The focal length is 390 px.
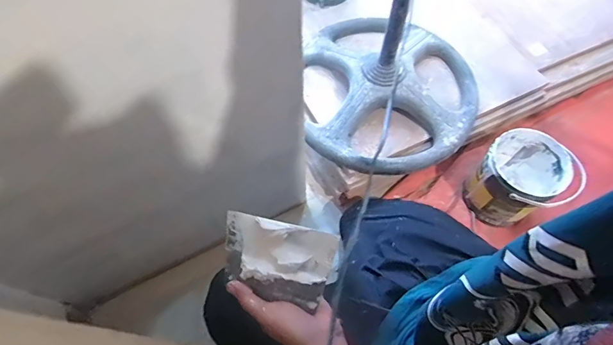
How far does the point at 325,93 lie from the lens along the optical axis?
99.7cm

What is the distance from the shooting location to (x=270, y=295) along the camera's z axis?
0.448m

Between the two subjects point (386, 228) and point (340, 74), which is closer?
point (386, 228)

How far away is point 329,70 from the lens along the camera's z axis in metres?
0.987

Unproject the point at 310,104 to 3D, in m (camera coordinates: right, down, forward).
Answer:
(0.009, -0.174, 0.994)

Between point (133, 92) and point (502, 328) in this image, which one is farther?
point (133, 92)

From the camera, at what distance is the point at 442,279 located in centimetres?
61.4

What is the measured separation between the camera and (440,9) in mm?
1226

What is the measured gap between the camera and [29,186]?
1.717 feet

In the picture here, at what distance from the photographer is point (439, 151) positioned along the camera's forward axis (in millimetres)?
870

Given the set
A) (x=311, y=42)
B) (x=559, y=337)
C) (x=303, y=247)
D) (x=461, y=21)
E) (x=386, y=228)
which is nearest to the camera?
(x=559, y=337)

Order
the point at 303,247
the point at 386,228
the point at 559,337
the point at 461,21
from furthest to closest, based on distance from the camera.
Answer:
the point at 461,21, the point at 386,228, the point at 303,247, the point at 559,337

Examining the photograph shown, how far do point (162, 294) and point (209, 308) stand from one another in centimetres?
29.4

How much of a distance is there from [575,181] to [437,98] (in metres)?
0.371

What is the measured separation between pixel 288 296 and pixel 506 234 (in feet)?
2.390

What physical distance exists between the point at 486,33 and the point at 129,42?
110.3 centimetres

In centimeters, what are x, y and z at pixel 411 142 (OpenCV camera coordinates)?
(25.2, -7.1, 93.2)

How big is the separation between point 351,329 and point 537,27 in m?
1.002

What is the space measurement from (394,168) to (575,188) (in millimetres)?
371

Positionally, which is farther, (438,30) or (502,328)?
(438,30)

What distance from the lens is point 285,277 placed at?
0.433 meters

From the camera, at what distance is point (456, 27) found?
1.230 meters

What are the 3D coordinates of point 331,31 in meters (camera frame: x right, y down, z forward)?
(0.066, -0.377, 1.043)
